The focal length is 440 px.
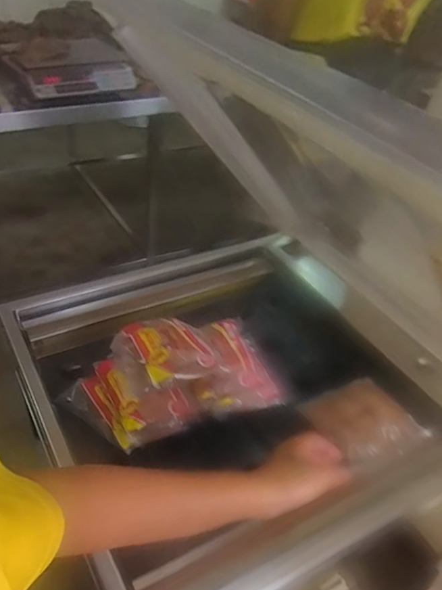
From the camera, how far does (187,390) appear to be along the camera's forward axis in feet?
2.00

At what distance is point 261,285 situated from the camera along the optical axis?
0.94 meters

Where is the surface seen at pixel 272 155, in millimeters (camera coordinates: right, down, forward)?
(84, -242, 856)

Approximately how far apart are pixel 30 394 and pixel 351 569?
3.363ft

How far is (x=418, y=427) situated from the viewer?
68.6 cm

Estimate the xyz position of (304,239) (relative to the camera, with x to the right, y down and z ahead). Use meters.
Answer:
(0.160, -0.103, 0.945)

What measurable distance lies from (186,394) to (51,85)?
1.22m

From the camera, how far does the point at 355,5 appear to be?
57.84 inches

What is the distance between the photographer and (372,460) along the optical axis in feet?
2.05

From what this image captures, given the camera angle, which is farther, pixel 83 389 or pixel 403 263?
pixel 403 263

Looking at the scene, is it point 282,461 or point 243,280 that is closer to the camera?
point 282,461

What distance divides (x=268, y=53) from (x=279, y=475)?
34.8 centimetres

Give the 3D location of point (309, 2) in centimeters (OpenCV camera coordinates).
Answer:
(24.6, -85.6, 150.4)

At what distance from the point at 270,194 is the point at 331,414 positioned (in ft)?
1.39

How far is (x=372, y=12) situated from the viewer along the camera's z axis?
1485 mm

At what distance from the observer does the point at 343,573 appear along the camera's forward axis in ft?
3.91

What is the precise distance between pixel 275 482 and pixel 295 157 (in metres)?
0.62

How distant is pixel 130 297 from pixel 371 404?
0.45m

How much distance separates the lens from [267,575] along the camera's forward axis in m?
0.47

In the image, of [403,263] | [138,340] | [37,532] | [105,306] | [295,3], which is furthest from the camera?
[295,3]

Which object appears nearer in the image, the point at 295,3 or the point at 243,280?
the point at 243,280

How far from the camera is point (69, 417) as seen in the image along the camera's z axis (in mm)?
625

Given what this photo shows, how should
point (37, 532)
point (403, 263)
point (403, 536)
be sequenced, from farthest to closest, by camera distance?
point (403, 536) > point (403, 263) > point (37, 532)
